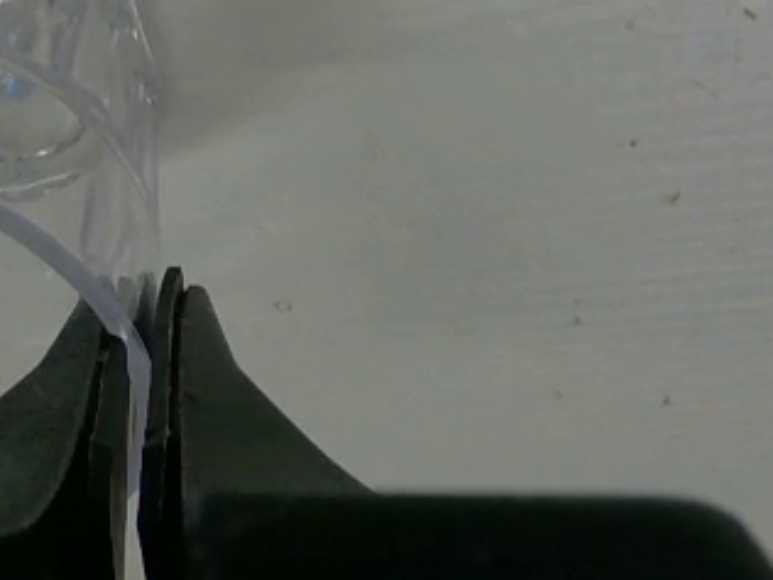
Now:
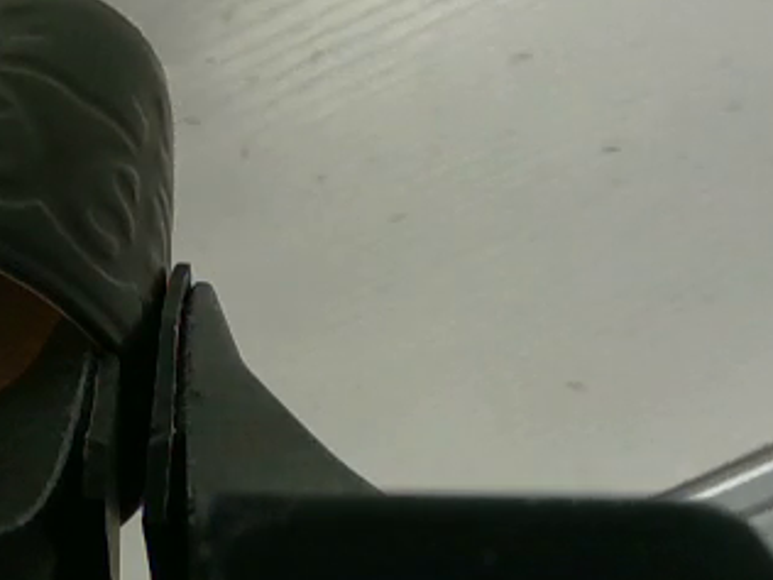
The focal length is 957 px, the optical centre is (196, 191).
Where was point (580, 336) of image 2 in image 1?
out of view
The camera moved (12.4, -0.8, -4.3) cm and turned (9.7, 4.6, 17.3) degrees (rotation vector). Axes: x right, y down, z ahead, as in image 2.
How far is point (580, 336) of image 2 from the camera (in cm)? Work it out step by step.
In image 1: out of view, so can't triangulate
Estimated depth ≈ 26.1 cm
